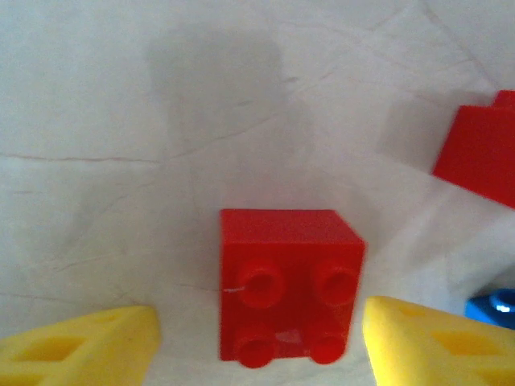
Question: The blue lego at <494, 309> on the left side of the tool?
Answer: no

Question: Determine the lateral and vertical displacement of the end effector required to align it with the red lego at <290, 263> in the gripper's own frame.
Answer: Correction is 7 mm right and 29 mm up.

Question: Depth estimate for the red lego at <290, 263>, please.
Answer: That's 68 mm.

